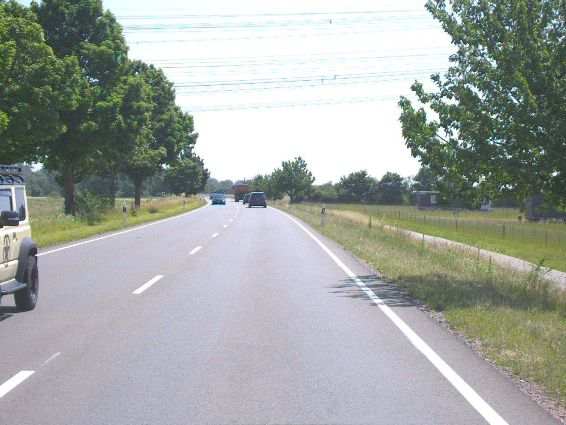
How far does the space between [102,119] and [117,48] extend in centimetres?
410

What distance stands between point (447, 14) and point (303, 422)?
15131mm

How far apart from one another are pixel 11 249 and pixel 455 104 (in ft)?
32.8

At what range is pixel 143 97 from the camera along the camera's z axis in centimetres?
5779

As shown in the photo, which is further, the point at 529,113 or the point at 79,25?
the point at 79,25

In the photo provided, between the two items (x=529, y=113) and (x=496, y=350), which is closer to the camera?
(x=496, y=350)

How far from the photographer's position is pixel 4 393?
910 cm

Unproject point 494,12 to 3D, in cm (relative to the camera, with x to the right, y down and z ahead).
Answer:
(322, -303, 1850)

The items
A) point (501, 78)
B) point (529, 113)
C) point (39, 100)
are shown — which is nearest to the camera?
point (529, 113)

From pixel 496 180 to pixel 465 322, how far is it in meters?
8.73

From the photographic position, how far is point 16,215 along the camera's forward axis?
15290mm

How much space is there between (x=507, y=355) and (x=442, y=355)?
619 mm

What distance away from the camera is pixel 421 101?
22415 millimetres

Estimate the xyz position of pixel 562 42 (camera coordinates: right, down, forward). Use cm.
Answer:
(444, -268, 1928)

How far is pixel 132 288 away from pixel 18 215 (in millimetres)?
3678

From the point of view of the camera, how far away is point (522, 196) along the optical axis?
21596 millimetres

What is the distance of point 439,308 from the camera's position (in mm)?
16407

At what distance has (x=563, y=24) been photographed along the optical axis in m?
18.4

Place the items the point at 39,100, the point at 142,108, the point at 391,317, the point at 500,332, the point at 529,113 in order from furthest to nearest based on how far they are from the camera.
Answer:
the point at 142,108 → the point at 39,100 → the point at 529,113 → the point at 391,317 → the point at 500,332

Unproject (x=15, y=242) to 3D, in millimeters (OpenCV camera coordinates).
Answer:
(-3167, 348, 14329)

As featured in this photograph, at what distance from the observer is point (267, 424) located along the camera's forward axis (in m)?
8.07

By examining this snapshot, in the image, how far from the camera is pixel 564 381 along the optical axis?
9.89m

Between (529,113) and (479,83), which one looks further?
(479,83)
